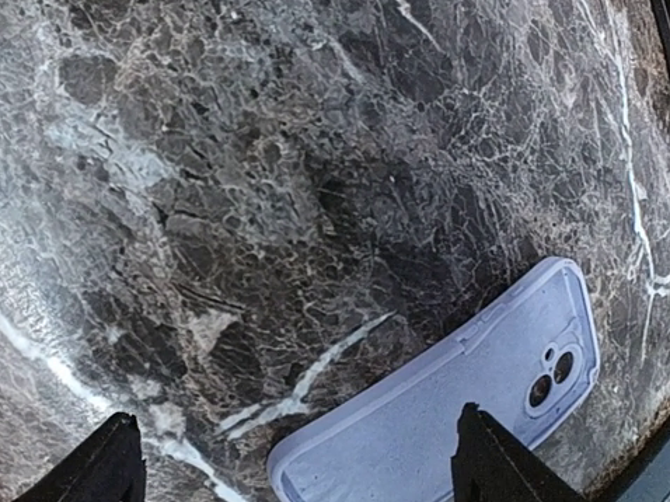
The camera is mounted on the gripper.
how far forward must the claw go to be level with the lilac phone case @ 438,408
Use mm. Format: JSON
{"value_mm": 55}

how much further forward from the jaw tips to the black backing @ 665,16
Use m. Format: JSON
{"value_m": 0.165}

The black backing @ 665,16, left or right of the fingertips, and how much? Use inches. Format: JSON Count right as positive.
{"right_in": 8.1}

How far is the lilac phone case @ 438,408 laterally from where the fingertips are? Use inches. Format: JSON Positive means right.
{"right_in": 2.1}

